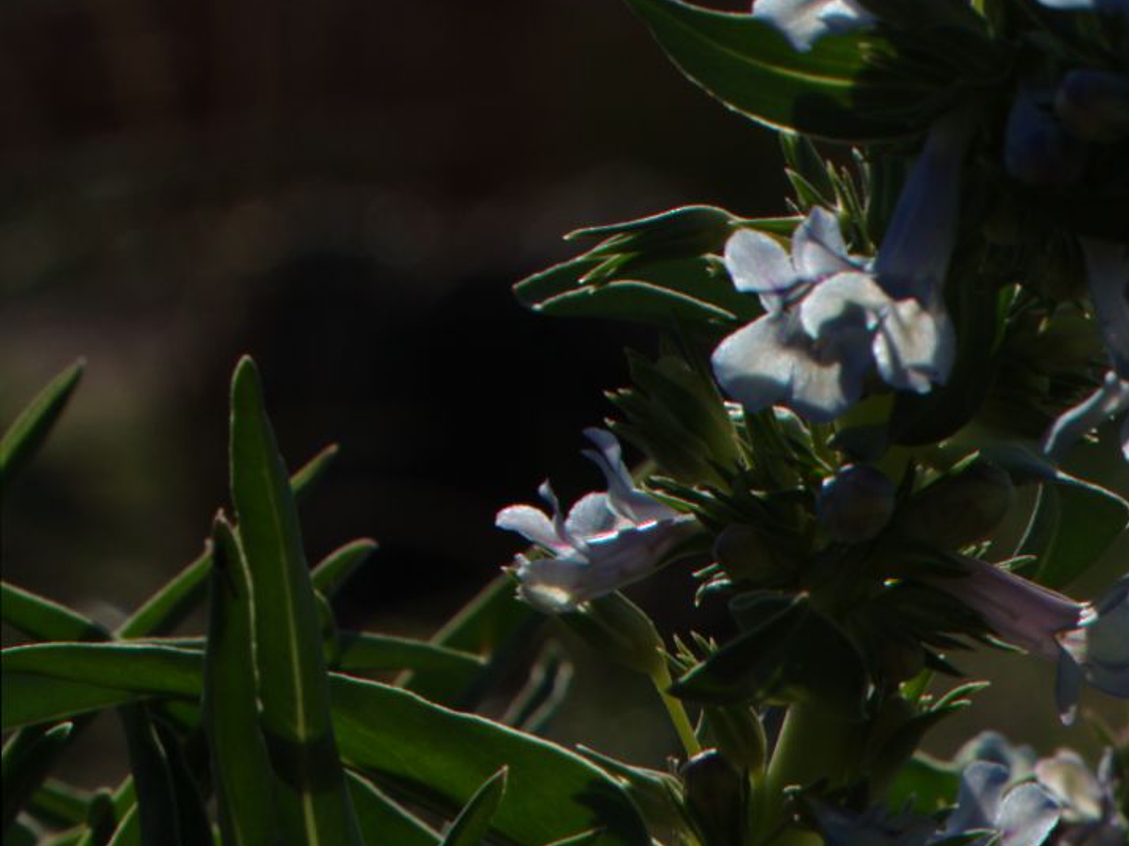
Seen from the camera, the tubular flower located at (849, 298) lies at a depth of 34.9 cm.
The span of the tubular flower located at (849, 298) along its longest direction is 2.8 cm.
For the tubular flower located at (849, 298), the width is 1.8 cm.
